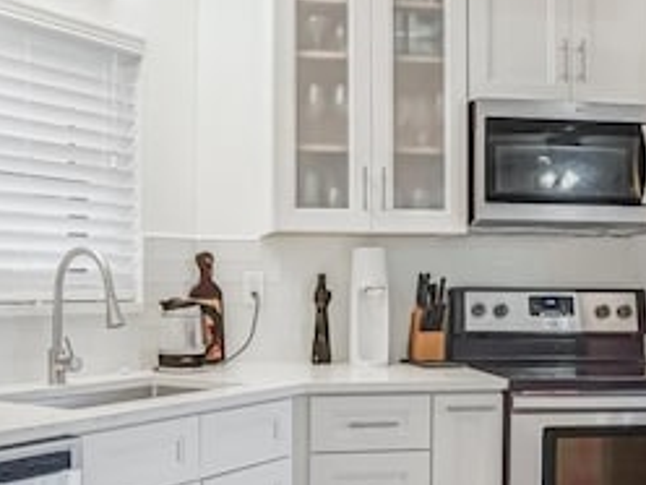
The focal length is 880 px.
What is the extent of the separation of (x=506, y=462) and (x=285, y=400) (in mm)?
746

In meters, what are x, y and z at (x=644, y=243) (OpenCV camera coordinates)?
(1.25, 0.01, 3.48)

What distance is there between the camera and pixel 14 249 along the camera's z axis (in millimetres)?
2602

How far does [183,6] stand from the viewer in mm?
3238

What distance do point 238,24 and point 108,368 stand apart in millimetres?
1353

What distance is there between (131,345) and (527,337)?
4.85 feet

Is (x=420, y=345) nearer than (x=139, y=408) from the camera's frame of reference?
No

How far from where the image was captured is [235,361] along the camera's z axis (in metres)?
3.20

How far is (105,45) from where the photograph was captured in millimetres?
2903

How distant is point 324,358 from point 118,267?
2.71 ft

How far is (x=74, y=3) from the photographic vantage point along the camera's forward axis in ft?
9.19

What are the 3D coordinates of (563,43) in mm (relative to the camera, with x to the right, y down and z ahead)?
(852, -702, 3221)

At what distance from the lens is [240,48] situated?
3.28 m

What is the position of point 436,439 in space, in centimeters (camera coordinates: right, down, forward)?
(35, 62, 271)

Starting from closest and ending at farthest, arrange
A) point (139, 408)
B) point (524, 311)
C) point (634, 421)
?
point (139, 408), point (634, 421), point (524, 311)

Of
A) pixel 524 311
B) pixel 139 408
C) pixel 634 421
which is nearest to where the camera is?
pixel 139 408

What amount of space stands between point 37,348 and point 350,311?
1189mm

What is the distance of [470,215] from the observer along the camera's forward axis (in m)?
3.14

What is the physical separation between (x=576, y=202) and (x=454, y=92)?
1.88 ft

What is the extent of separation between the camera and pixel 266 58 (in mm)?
3107

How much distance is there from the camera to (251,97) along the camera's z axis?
3255 mm

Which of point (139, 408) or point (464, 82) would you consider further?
point (464, 82)
